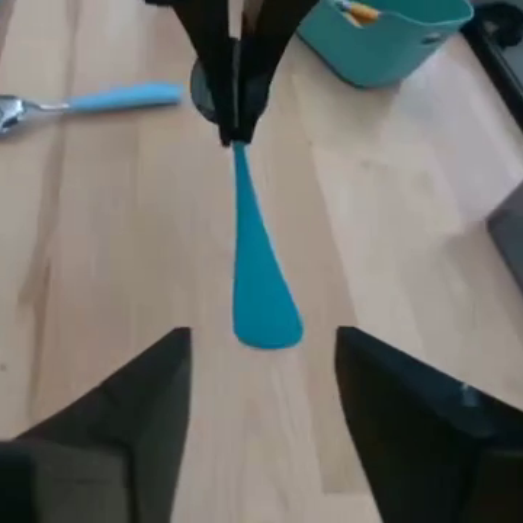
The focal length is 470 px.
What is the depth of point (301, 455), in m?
0.24
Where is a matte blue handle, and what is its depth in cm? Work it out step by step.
Pixel: (143, 95)
Edges: (66, 102), (180, 91)
Size in the image = sqrt((180 - 66)**2 + (102 - 91)**2) = 115 px
Physical size ~ 8.3 cm
Depth = focal length * physical size / size in the image = 470 * 8.3 / 115 = 33.9 cm
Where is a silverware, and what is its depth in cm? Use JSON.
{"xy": [0, 111], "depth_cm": 28.1}
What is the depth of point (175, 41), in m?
0.39
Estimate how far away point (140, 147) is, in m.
0.31
